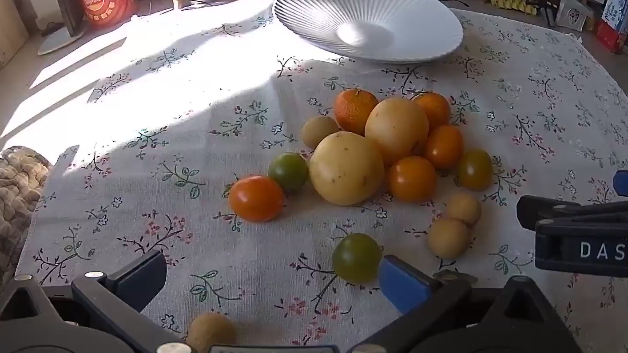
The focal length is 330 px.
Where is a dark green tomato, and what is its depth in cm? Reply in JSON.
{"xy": [357, 253], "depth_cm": 17.6}
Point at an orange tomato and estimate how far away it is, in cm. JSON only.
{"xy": [256, 199], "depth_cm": 20.4}
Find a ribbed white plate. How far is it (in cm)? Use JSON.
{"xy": [352, 17], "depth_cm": 36.2}
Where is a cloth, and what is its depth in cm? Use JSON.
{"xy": [214, 91], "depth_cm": 29.8}
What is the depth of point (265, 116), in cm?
27.5
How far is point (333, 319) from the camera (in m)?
0.175
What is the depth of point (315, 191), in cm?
22.8
